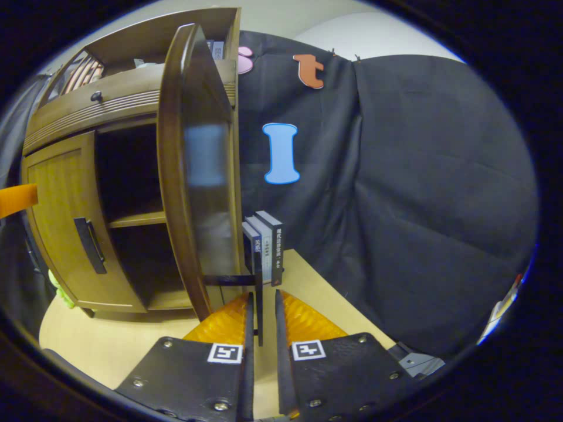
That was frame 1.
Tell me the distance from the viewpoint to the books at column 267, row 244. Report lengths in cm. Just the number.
56.3
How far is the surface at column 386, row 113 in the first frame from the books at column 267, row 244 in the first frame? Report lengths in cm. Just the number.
84.9
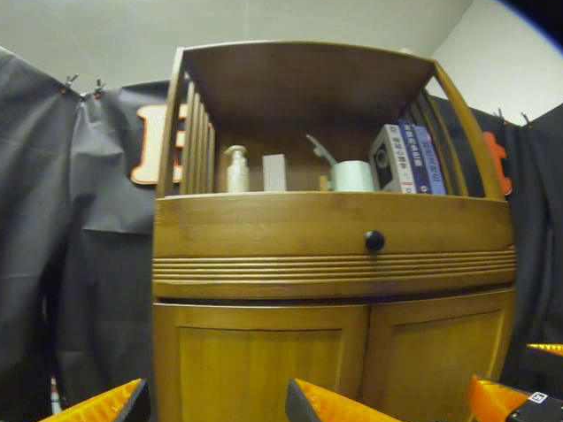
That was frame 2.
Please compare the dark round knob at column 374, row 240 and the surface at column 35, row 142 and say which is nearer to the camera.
dark round knob at column 374, row 240
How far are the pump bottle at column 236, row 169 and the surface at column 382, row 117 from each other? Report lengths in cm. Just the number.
51.1
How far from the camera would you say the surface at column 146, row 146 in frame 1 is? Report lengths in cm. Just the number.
46.3
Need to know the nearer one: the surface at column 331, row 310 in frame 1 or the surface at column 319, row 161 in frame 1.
surface at column 331, row 310 in frame 1
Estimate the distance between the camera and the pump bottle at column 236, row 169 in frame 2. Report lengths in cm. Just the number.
66.6
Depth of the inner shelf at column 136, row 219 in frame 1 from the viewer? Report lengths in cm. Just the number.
28.7
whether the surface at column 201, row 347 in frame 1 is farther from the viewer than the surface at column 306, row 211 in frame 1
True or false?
false
